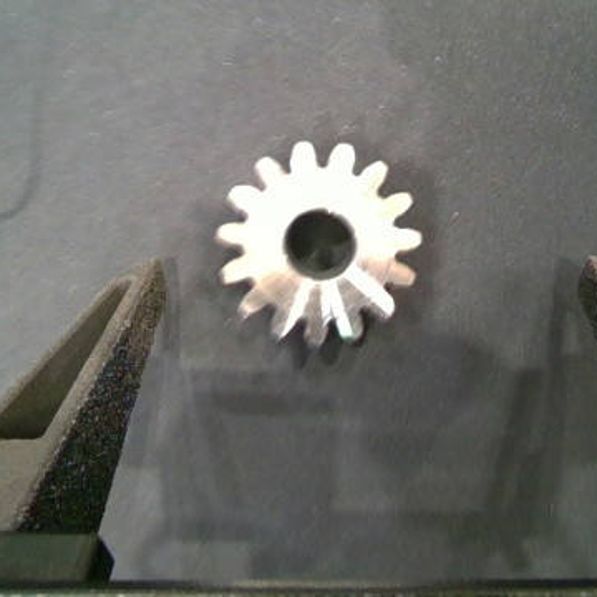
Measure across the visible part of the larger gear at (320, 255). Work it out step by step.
Real size ≈ 3.8 cm
Edge pixels: (307, 144), (328, 323)
Size in the image = sqrt((328 - 307)^2 + (323 - 144)^2) = 180 px
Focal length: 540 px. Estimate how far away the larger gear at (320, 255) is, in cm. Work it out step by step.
Distance from the camera = focal length * real size / size in the image = 540 * 3.8 / 180 = 11.4 cm
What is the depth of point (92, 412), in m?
0.09
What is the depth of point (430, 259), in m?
0.14
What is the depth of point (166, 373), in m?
0.14
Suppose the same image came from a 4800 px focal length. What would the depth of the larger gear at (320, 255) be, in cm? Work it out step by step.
Distance from the camera = focal length * real size / size in the image = 4800 * 3.8 / 180 = 101.3 cm
